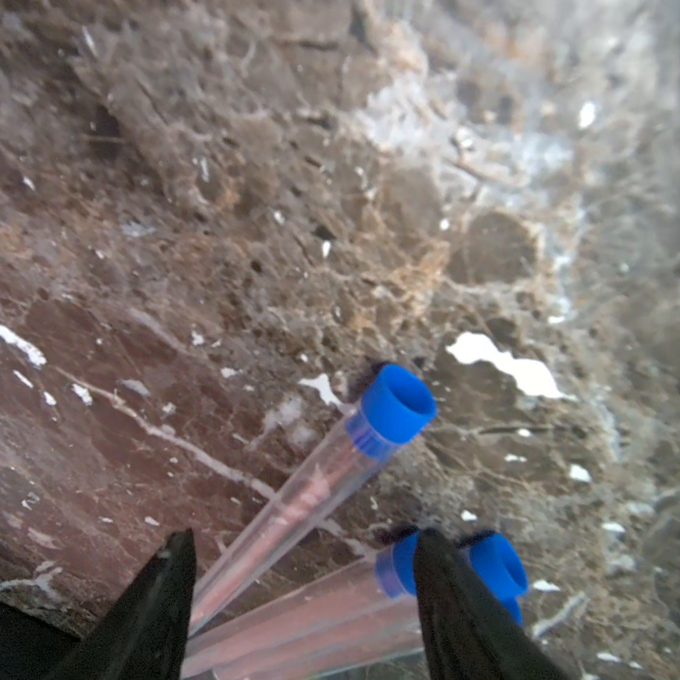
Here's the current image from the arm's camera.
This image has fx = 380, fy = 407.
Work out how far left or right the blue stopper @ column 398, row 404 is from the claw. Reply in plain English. The side-to-side move that centers the gripper on the blue stopper @ column 398, row 404 is 0.02 m to the right.
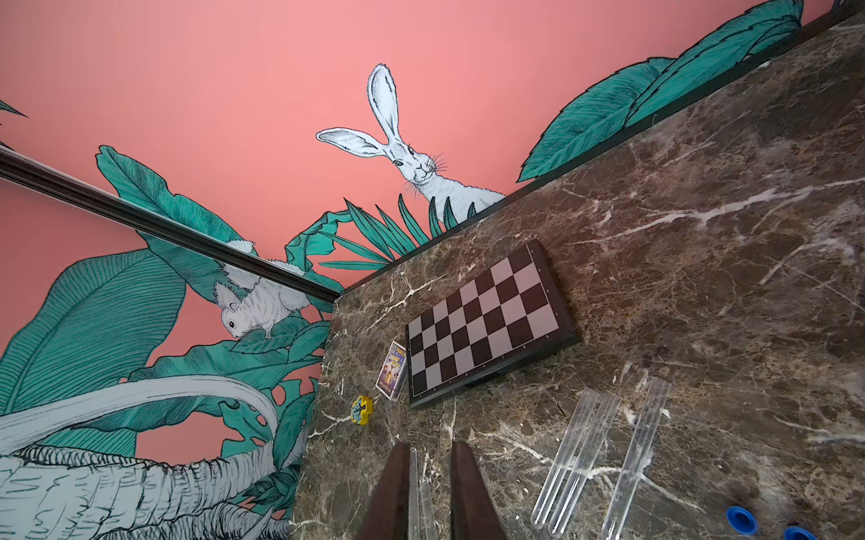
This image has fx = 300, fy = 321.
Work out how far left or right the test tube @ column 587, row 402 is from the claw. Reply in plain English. The side-to-side move that centers the gripper on the test tube @ column 587, row 402 is 0.17 m to the right.
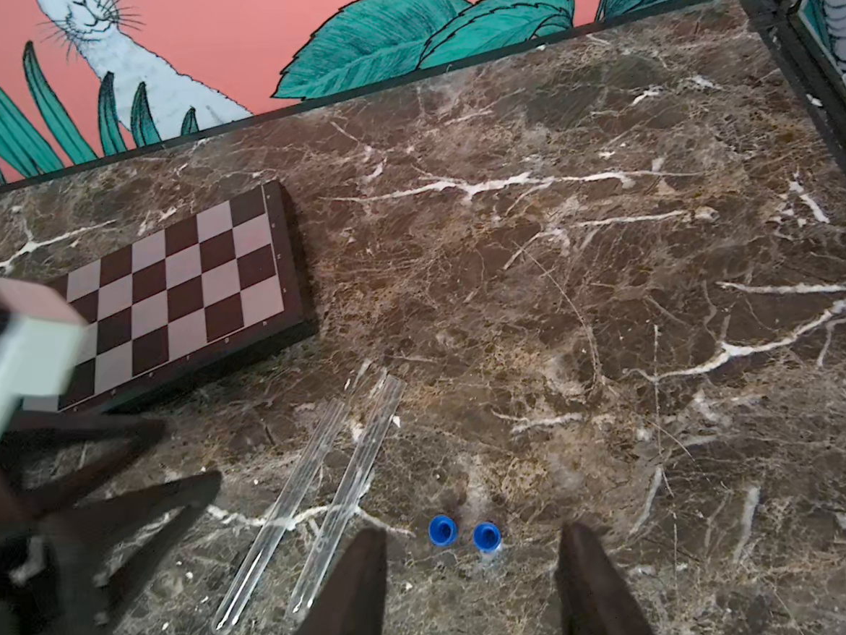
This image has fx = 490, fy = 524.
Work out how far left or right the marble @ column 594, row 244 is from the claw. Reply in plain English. The side-to-side move that centers the gripper on the marble @ column 594, row 244 is 0.10 m to the right.
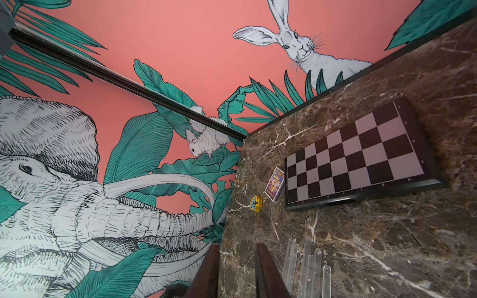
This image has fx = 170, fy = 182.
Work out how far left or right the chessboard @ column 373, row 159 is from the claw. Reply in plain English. The side-to-side move that centers the gripper on the chessboard @ column 373, row 159 is 0.24 m to the right.
